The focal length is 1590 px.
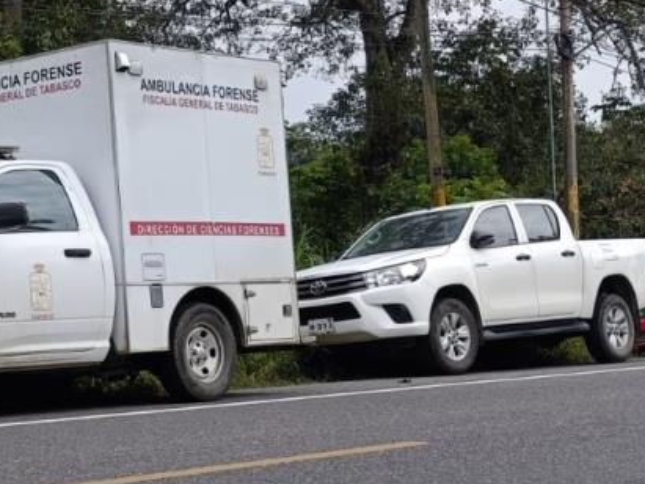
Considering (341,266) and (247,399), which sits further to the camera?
(341,266)

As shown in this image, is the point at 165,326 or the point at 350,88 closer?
the point at 165,326

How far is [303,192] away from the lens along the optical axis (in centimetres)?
3226

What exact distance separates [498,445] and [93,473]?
230cm

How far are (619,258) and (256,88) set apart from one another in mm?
6573

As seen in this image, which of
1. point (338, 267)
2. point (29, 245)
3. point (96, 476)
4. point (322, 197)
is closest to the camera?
point (96, 476)

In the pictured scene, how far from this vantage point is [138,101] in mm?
12028

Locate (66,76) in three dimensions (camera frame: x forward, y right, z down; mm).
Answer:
(12031, -1931, -1250)

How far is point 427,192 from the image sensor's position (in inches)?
1107

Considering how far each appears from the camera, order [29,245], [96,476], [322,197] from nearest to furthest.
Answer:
1. [96,476]
2. [29,245]
3. [322,197]

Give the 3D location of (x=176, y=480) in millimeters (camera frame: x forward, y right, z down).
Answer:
(7353, -675, 1099)

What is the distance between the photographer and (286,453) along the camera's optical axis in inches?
327

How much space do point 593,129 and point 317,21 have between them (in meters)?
6.40

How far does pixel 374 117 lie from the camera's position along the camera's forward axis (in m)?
32.9

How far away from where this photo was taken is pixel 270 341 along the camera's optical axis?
13190mm

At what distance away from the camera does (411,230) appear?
17.2 metres

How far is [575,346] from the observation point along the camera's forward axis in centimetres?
2025

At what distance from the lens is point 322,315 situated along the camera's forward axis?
1593 cm

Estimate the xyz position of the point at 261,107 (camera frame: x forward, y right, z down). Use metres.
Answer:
(13.32, -0.51, -1.12)

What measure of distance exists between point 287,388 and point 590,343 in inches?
201

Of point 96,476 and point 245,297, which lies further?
point 245,297

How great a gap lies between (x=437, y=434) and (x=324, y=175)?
76.8 feet

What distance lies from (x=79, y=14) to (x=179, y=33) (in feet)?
14.7
